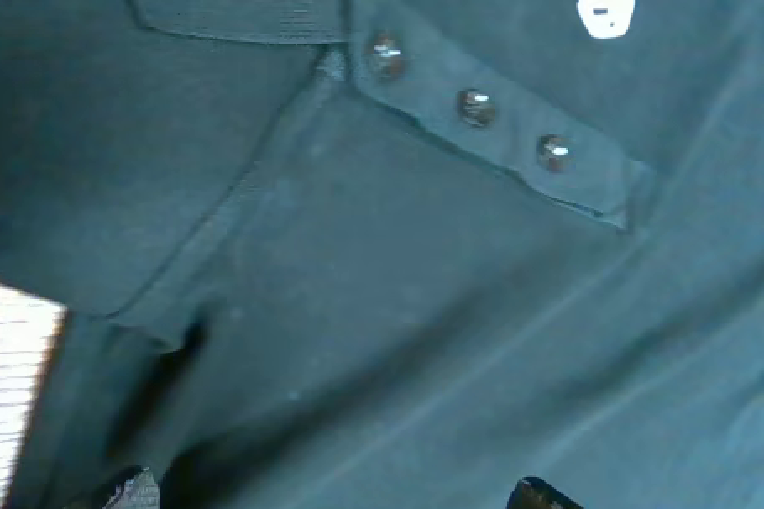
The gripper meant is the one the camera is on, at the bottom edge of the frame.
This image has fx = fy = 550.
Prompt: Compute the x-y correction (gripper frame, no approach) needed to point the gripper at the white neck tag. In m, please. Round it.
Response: Right by 0.10 meters; up by 0.08 meters

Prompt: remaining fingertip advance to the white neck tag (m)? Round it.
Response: 0.15 meters

